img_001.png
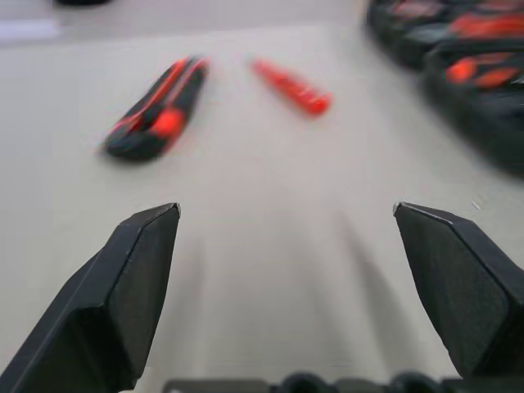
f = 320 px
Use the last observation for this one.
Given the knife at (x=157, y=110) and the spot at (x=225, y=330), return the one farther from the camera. The knife at (x=157, y=110)
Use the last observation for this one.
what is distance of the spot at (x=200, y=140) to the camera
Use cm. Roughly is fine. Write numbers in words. Twenty-one centimetres
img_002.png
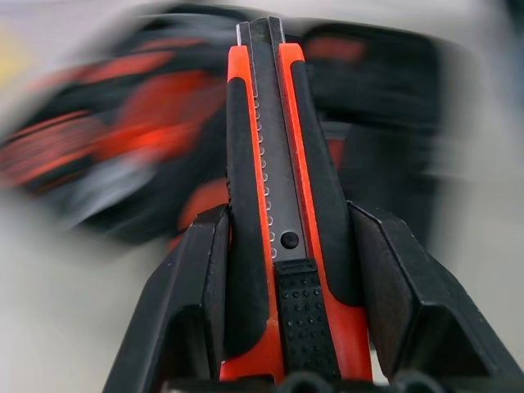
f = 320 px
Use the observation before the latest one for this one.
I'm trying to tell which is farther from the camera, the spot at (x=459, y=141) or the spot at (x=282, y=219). The spot at (x=459, y=141)
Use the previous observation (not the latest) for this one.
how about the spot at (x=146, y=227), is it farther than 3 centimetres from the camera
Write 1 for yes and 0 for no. 1
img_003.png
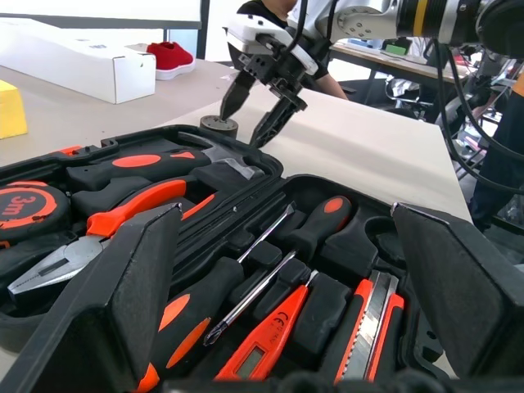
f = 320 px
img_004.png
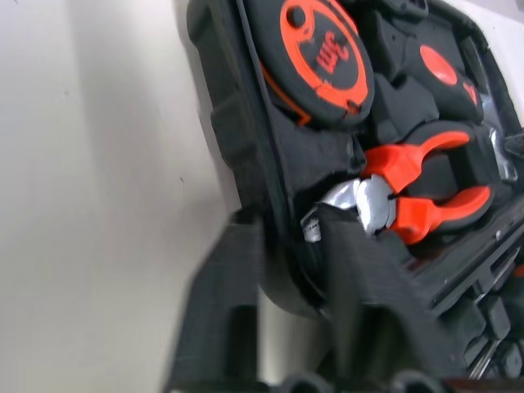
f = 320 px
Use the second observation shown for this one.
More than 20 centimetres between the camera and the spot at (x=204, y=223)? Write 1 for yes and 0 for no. 0
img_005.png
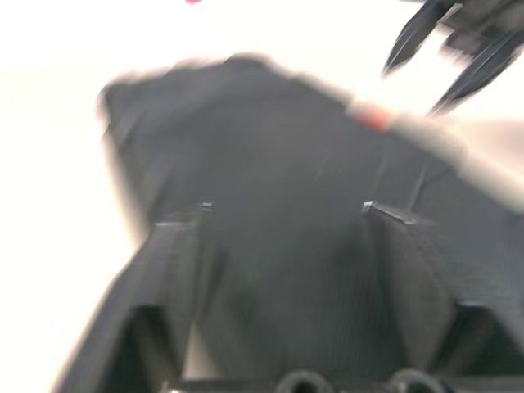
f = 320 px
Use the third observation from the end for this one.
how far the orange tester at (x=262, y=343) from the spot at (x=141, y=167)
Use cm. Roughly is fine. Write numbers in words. Seventeen centimetres
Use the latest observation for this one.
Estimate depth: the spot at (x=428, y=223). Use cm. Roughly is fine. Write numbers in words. Eight centimetres
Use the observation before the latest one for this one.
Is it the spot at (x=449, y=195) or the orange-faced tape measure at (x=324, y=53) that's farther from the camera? The spot at (x=449, y=195)
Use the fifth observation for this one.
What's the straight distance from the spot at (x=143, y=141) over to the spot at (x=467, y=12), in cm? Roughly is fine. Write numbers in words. Twenty-three centimetres
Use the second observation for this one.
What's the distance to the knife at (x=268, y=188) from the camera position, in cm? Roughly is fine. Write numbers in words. Nine centimetres
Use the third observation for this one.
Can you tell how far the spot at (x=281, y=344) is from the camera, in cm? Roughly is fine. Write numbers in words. Fifteen centimetres
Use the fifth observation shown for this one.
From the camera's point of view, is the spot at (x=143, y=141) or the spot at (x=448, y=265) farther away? The spot at (x=143, y=141)
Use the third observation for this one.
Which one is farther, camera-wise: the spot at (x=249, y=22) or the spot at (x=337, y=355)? The spot at (x=249, y=22)
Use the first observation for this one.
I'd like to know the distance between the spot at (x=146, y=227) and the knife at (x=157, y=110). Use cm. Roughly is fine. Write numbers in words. Fifteen centimetres
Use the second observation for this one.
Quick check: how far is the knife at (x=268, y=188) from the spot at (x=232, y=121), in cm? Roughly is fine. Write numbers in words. Three centimetres
